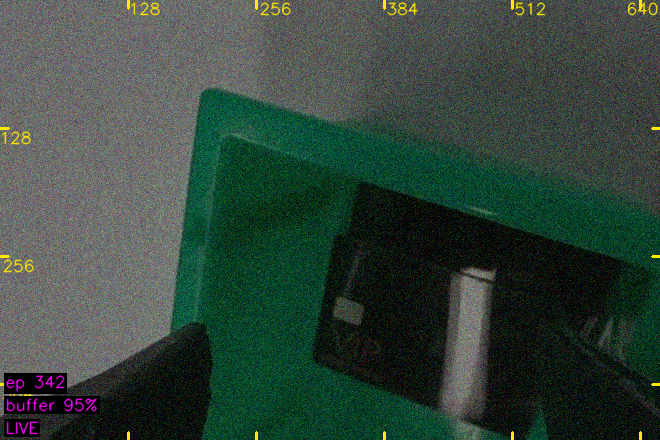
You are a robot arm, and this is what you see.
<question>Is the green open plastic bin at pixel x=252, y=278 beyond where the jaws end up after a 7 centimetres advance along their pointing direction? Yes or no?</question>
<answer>No.</answer>
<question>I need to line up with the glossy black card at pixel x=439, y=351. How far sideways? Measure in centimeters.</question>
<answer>2.1 centimetres right.</answer>
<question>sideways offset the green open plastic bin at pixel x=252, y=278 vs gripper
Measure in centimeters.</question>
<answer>3.7 centimetres left.</answer>
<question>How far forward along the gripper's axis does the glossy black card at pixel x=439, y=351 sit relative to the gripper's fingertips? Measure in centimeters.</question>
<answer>3.5 centimetres.</answer>
